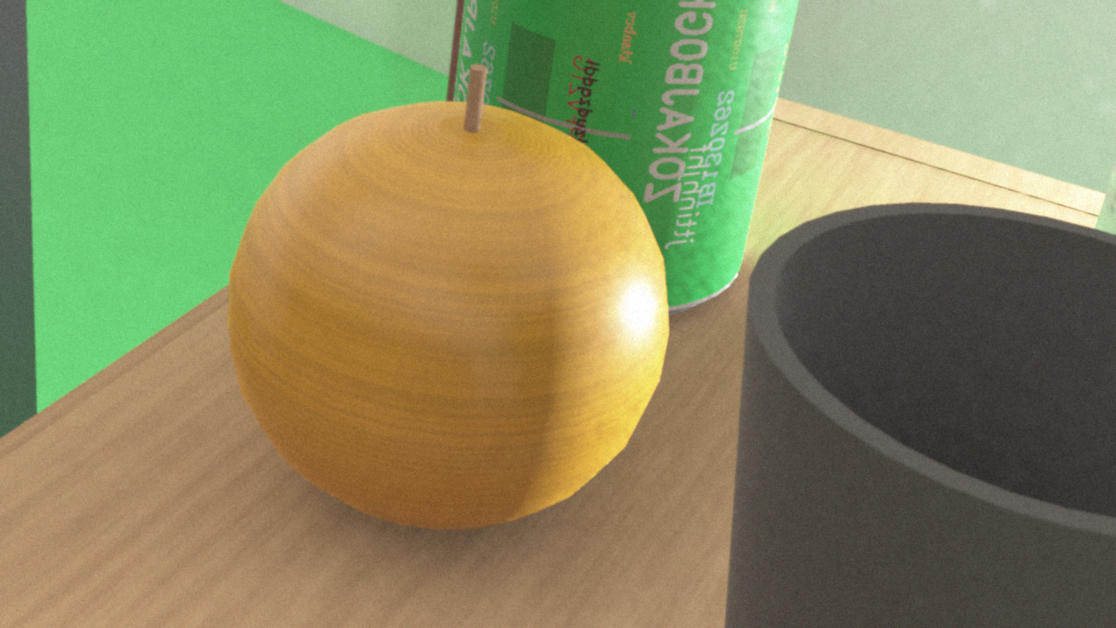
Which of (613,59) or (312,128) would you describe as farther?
(312,128)

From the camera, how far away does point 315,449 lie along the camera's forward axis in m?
0.25

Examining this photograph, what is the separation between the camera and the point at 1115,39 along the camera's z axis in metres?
2.79

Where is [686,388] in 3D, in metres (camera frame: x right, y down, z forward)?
(0.025, 0.014, 0.324)

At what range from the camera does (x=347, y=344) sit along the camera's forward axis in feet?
0.79

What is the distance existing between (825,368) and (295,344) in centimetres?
7.8

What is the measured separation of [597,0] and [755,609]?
0.14 metres

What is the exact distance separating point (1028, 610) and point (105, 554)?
0.493 feet

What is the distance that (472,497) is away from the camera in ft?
0.82

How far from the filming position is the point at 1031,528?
0.520 ft

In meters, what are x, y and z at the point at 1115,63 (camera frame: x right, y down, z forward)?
(0.934, -0.420, 2.805)

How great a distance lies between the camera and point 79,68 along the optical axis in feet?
11.56

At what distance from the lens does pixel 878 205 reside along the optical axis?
0.21 m

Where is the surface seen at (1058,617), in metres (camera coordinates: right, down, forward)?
(0.049, 0.030, 0.164)

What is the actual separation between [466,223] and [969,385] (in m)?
0.07

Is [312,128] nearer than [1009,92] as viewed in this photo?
No

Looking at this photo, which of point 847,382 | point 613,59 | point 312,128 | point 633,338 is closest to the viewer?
point 847,382

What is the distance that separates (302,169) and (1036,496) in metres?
0.12

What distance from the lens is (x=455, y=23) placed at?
107.90 inches

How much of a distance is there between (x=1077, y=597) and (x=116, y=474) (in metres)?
0.17

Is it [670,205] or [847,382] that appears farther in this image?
[670,205]

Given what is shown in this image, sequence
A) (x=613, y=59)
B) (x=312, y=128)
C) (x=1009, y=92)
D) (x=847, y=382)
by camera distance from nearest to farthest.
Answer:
(x=847, y=382), (x=613, y=59), (x=1009, y=92), (x=312, y=128)

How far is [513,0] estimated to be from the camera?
314 millimetres
